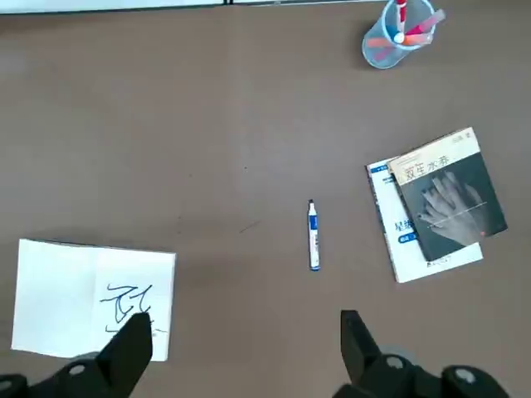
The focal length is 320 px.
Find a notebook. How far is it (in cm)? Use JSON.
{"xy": [92, 299], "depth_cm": 60.4}
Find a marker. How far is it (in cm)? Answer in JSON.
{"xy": [314, 236], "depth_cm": 61.5}
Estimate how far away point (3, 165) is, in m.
0.597
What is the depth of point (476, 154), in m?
0.590
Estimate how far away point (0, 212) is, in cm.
59.9
